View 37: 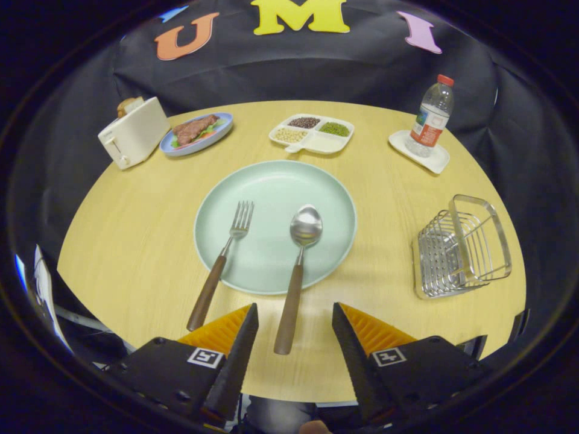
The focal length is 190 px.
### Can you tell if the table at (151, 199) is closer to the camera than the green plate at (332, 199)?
no

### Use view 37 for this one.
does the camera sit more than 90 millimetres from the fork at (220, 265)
yes

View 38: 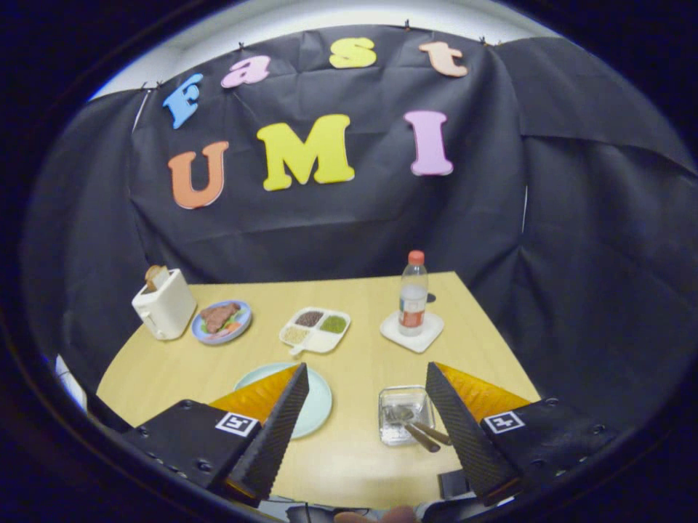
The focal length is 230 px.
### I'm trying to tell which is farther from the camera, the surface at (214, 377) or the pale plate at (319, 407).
the surface at (214, 377)

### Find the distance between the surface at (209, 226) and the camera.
854 millimetres

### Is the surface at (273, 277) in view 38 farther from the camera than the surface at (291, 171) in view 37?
yes

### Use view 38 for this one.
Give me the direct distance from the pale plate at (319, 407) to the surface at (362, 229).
694 millimetres

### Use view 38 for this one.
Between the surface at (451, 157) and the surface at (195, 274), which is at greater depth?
the surface at (195, 274)

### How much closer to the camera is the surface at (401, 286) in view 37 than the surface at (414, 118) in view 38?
511 millimetres

